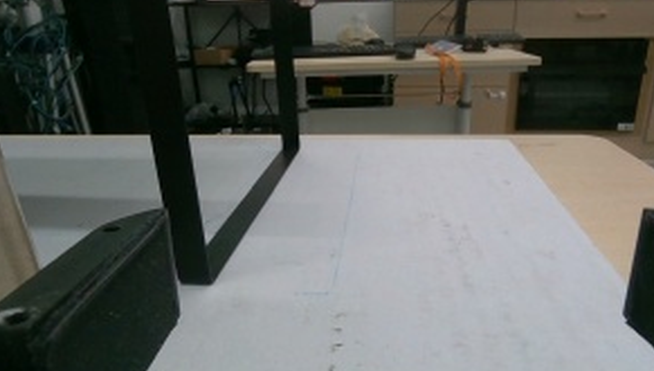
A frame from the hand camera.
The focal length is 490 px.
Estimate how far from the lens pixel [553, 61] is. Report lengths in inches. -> Pixel [553, 61] sits about 93.4 in away.
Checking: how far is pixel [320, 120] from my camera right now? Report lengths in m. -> 1.718 m.
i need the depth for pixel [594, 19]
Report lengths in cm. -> 221.6 cm or so.
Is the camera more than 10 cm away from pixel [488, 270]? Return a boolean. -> true
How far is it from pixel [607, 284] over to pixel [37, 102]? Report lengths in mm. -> approx 2433 mm
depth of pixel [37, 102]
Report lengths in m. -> I'd estimate 2.174 m.
